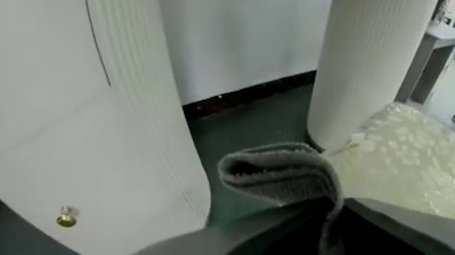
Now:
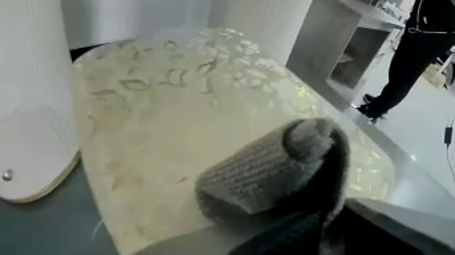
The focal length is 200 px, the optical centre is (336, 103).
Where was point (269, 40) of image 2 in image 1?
[381, 88]
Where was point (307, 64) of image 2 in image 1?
hidden
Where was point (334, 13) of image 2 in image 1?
hidden
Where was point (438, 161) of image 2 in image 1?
out of view
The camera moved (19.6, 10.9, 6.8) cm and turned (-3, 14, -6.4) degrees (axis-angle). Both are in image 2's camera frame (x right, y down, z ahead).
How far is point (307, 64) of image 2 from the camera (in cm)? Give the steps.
Match in image 1: hidden, so can't triangulate
Depth ≈ 123.1 cm
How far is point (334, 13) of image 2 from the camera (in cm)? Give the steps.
Match in image 1: hidden, so can't triangulate
Depth ≈ 107.3 cm
